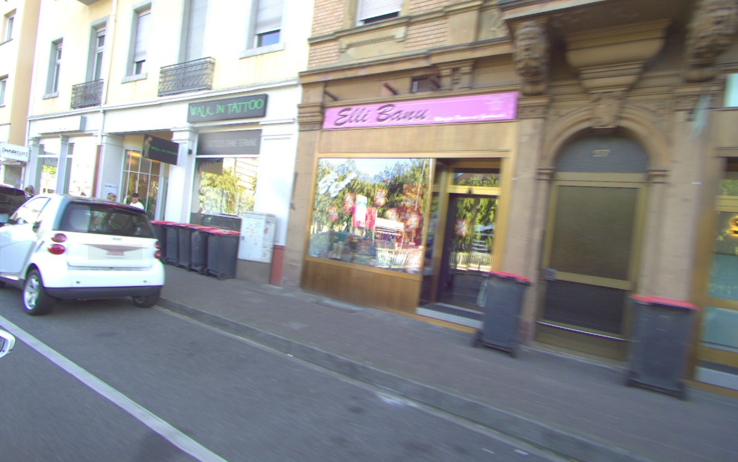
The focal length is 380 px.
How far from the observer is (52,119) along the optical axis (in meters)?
15.2

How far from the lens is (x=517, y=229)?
5.81 m

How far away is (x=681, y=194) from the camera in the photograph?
4.82 m

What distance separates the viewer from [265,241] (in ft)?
27.1

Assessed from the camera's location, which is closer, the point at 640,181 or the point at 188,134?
the point at 640,181

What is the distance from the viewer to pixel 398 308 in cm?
677

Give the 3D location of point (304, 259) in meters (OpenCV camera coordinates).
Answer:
(-1.40, 0.37, 8.02)

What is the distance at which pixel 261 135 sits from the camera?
939 cm

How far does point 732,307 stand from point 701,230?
1.17 m

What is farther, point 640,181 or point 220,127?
point 220,127

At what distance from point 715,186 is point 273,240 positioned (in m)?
7.48

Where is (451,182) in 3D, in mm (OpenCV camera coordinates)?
(1490, -1048, 7047)

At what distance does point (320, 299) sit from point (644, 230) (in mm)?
5451

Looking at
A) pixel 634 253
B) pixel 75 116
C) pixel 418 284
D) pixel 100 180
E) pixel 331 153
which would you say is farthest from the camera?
pixel 75 116

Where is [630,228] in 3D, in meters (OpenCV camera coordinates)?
(3.70, -0.18, 5.40)

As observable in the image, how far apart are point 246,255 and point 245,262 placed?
0.55 feet

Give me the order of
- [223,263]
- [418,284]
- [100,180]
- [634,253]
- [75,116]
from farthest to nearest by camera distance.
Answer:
[75,116] → [100,180] → [223,263] → [418,284] → [634,253]

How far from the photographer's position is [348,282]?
7.32 meters

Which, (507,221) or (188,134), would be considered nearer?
(507,221)

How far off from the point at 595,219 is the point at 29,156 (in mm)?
21362

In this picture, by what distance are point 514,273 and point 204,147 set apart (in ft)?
29.2

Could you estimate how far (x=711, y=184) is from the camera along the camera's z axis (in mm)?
4667

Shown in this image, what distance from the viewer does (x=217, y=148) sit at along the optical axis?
33.8 ft
